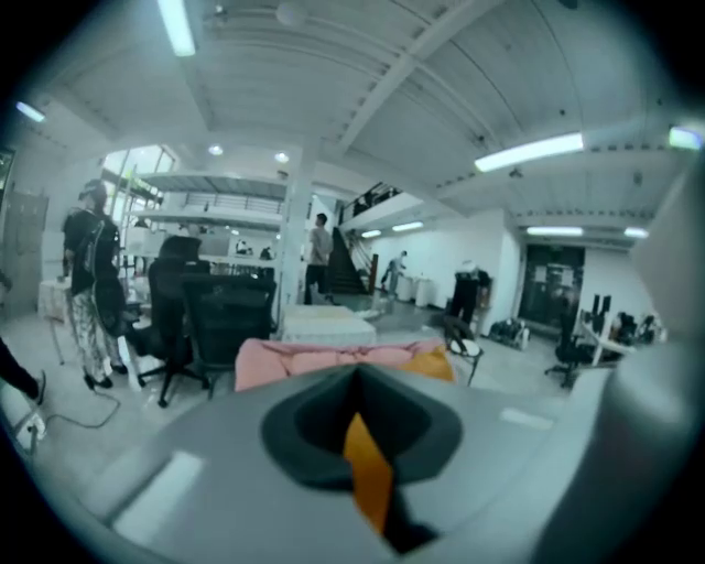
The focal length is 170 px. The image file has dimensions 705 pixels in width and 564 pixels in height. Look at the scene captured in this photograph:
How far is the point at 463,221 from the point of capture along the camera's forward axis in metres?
3.436

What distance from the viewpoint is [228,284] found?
27.60 inches

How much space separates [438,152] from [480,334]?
135.76 inches

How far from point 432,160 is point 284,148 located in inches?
83.75

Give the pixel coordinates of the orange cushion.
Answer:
[370, 474]

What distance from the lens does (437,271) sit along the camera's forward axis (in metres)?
4.072

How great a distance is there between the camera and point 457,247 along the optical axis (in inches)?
140.75

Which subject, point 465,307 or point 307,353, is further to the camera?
point 465,307

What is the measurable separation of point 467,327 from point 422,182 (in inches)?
101.80

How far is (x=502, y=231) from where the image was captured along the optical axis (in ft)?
8.598

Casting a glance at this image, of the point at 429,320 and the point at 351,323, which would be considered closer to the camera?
the point at 351,323

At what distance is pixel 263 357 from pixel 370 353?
0.968 feet

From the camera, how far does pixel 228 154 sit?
3581 mm

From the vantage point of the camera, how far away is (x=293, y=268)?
2015mm

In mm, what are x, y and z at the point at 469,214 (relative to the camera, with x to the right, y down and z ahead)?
(2714, -1631, 3274)

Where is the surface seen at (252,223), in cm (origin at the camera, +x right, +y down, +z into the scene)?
(-105.0, -63.4, 152.7)

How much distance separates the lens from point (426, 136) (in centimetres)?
157.3

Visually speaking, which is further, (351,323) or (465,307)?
(465,307)
